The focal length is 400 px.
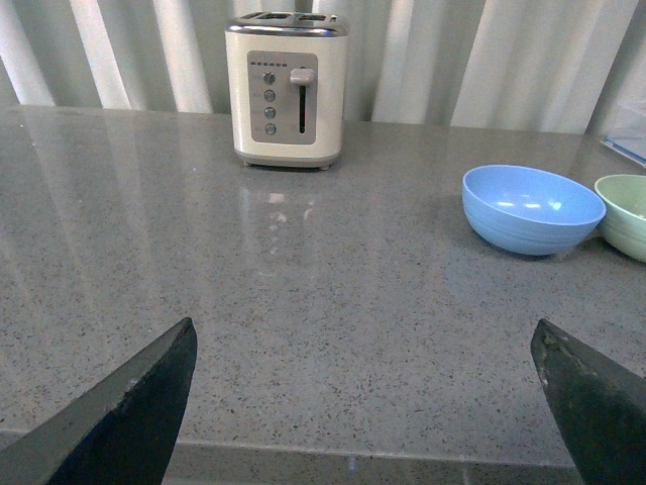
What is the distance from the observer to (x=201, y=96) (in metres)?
0.78

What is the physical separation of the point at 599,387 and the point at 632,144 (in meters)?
0.81

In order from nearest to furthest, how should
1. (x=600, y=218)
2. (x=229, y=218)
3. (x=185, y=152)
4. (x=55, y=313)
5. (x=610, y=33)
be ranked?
(x=55, y=313) → (x=600, y=218) → (x=229, y=218) → (x=185, y=152) → (x=610, y=33)

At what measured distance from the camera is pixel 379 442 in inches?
9.20

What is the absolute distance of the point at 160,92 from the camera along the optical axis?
2.648ft

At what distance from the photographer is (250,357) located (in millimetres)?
282

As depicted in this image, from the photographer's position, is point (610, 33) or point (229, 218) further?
point (610, 33)

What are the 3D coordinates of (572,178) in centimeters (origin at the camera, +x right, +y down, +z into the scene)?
(37.1, -10.4, 59.3)

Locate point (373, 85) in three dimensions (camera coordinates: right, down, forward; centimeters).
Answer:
(9.9, -31.4, 77.4)

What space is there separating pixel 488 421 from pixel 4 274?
40.4 centimetres

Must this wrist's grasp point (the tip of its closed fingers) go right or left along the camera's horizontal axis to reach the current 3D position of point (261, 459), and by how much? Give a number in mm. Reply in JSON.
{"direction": "left", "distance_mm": 43}

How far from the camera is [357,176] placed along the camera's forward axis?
562 millimetres

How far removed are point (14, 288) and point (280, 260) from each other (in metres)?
0.23

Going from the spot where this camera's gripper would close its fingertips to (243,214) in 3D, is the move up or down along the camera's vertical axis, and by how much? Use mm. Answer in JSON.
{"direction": "up", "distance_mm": 60}

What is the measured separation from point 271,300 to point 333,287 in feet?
0.18

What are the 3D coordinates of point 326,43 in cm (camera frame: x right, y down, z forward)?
(0.4, -23.7, 46.4)

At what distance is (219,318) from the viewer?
12.34 inches

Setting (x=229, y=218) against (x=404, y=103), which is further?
(x=404, y=103)

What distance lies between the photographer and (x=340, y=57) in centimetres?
48.2

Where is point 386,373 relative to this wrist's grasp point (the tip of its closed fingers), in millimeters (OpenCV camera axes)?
(34, 64, 173)

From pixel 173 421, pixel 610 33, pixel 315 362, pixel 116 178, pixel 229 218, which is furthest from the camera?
pixel 610 33

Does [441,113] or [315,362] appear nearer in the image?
[315,362]

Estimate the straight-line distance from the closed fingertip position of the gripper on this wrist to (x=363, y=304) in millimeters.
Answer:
235

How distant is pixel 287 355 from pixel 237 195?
0.878 ft

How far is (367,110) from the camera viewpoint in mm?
807

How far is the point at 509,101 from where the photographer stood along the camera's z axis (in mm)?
779

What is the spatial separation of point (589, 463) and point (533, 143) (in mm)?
757
